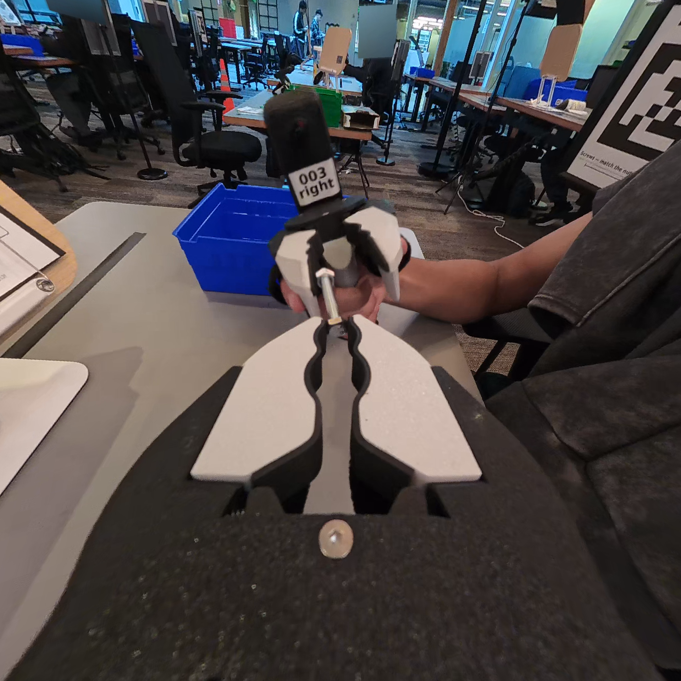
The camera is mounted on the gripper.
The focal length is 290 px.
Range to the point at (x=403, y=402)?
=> 3.2 in
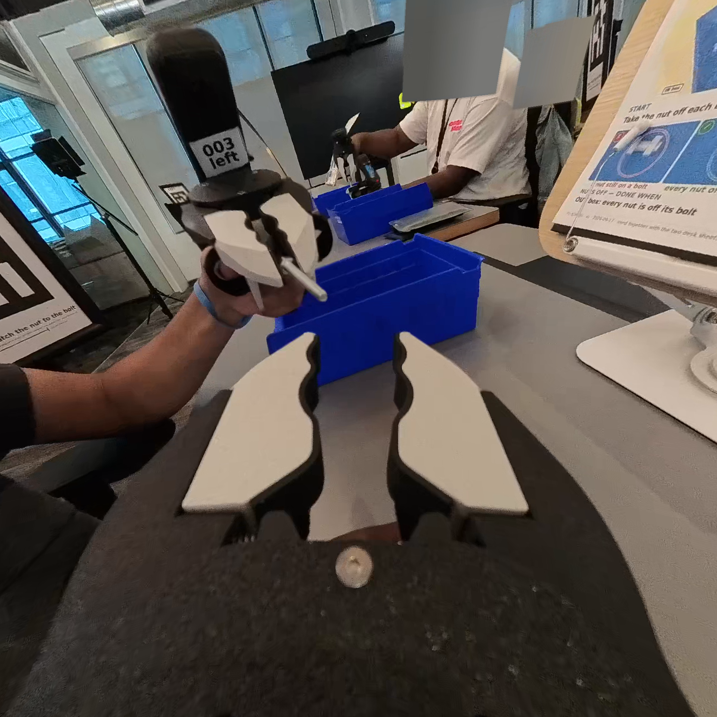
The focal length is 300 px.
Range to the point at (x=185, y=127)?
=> 8.3 in
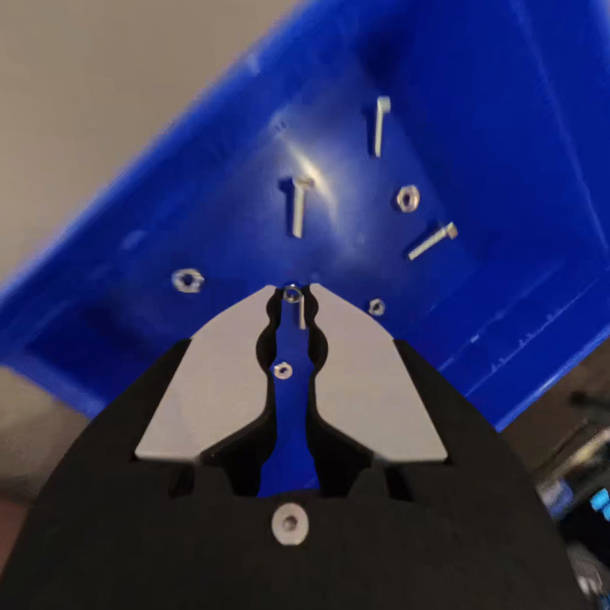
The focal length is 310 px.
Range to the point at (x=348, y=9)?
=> 4.7 in
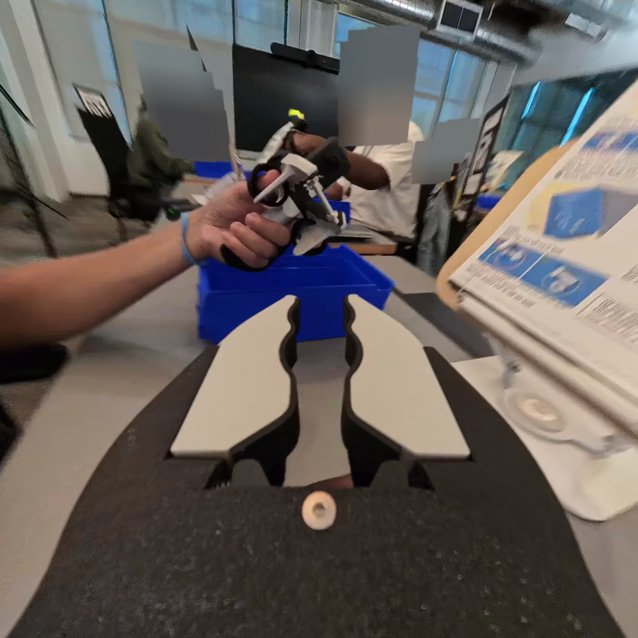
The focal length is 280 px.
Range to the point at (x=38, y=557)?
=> 7.7 in
